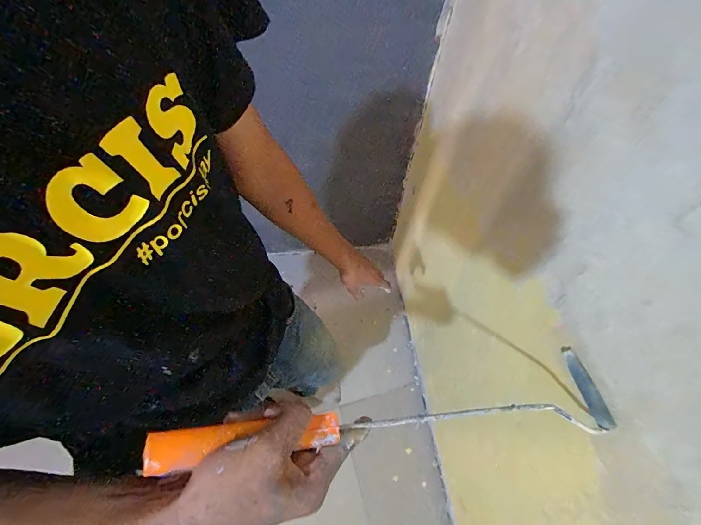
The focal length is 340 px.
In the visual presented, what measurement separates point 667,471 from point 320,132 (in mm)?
1219

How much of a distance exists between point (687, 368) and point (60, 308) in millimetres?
595

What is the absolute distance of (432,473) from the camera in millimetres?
1202

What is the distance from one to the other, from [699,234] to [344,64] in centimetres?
101.3

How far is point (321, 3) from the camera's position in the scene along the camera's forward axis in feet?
3.17

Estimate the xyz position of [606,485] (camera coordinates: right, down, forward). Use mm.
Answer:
(376, 328, 497)

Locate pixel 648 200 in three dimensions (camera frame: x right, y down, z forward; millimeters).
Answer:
(350, -73, 396)

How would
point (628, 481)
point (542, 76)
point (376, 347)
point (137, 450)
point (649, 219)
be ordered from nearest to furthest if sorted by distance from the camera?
point (137, 450) < point (649, 219) < point (628, 481) < point (542, 76) < point (376, 347)

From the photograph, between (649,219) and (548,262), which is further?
(548,262)

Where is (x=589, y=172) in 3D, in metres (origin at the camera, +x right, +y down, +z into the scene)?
(0.331, -0.124, 0.468)

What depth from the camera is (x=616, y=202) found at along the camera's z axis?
0.43 meters

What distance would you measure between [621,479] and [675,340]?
231mm

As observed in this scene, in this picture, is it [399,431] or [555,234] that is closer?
[555,234]

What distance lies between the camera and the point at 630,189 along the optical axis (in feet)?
1.36

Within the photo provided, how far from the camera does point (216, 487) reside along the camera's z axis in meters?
0.21

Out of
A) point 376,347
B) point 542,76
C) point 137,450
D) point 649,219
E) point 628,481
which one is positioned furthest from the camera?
point 376,347

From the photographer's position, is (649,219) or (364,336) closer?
(649,219)

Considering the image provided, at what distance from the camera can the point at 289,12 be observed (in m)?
1.00

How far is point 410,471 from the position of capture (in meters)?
1.21

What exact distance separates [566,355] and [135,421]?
1.928ft

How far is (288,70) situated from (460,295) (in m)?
0.91

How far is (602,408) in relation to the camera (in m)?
0.47

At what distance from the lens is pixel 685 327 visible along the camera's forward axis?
14.91 inches
